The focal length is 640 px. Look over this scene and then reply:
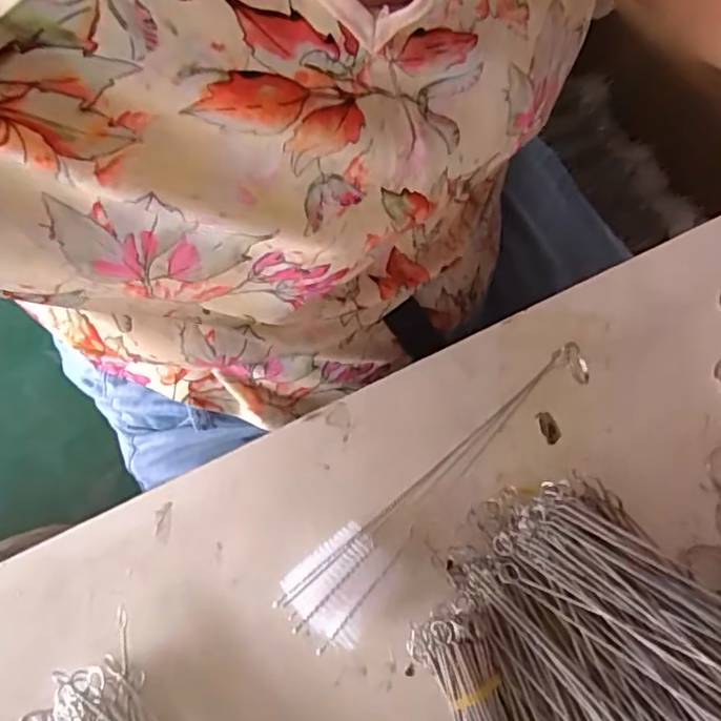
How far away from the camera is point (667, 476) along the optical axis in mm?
346

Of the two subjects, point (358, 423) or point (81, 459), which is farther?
point (81, 459)

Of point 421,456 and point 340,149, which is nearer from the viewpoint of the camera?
point 340,149

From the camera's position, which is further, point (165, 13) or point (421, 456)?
point (421, 456)

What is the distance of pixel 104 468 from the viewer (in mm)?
1085

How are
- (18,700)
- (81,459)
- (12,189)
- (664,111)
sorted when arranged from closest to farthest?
1. (12,189)
2. (18,700)
3. (664,111)
4. (81,459)

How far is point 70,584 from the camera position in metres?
0.33

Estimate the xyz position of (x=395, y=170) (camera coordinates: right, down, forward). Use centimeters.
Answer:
(1.4, -7.6, 25.3)

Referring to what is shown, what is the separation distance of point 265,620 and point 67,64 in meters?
0.26

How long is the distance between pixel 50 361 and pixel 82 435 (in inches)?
6.03

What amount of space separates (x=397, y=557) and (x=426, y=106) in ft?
0.72

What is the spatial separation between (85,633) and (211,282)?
200 mm

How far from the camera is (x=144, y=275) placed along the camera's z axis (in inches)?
9.24

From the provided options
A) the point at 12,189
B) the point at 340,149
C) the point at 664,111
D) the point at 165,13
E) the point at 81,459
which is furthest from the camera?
the point at 81,459

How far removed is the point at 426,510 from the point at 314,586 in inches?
2.82

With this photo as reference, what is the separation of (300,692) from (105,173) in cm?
25.8

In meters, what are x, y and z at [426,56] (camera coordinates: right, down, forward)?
(0.023, -0.109, 0.227)

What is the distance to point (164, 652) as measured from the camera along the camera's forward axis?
0.32 metres

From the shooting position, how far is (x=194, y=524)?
0.34 metres

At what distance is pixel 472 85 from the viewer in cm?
24.9

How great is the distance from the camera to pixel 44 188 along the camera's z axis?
20.0 cm

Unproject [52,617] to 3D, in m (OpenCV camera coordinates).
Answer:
(-0.158, 0.132, 0.326)

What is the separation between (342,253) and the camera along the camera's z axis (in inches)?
10.23
